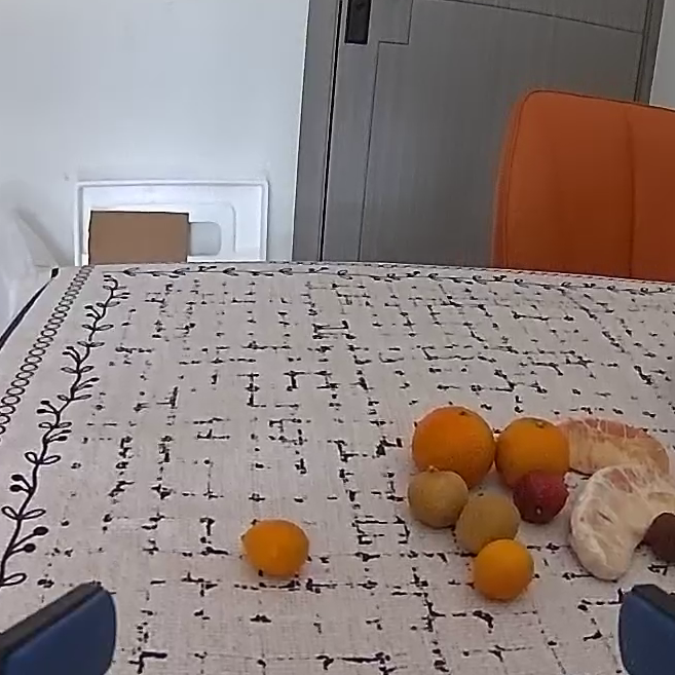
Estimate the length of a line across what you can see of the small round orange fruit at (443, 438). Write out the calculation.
Actual span ≈ 4.0 cm
Opposite edges: (415, 428), (493, 456)
Span in pixels = sqrt((493 - 415)^2 + (456 - 428)^2) = 83 px
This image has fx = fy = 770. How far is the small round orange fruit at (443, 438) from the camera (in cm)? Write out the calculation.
Distance = focal length * actual span / span in pixels = 770 * 4.0 / 83 = 37.1 cm
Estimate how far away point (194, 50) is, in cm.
161.3
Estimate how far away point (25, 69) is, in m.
1.56
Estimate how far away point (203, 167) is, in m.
1.75
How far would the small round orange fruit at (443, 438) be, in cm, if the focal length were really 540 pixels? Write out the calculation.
Distance = focal length * actual span / span in pixels = 540 * 4.0 / 83 = 26.0 cm
